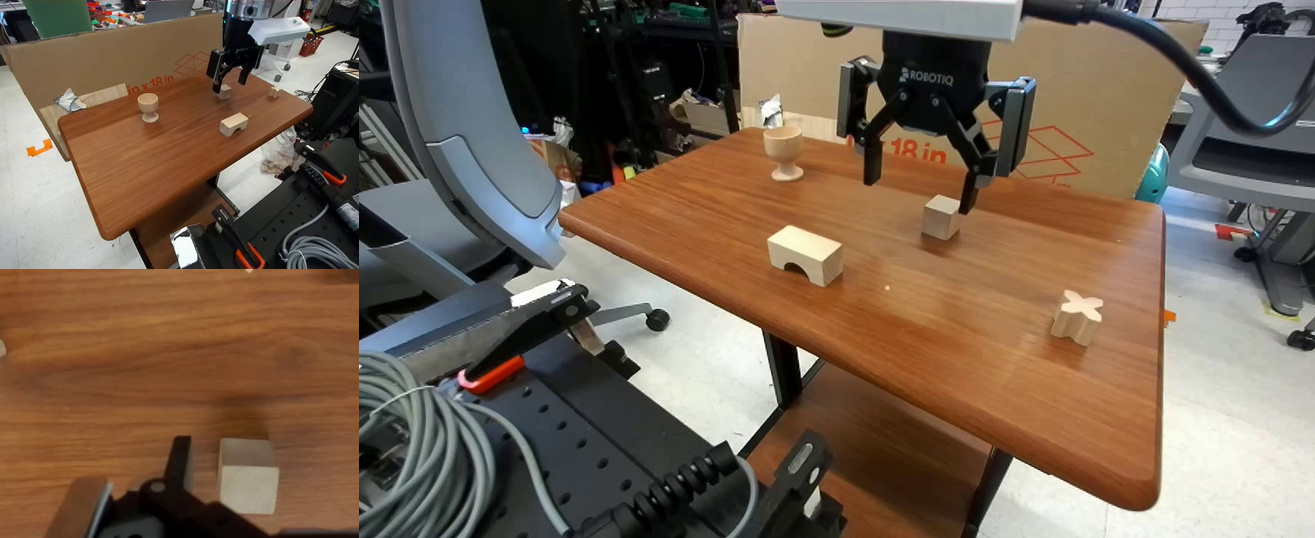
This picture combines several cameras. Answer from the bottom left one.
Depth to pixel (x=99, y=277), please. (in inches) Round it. 7
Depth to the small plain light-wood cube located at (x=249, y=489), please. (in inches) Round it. 7
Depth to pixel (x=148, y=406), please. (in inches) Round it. 8
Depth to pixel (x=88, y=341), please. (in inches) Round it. 8
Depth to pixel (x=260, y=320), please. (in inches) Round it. 7
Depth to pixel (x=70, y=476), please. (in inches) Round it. 9
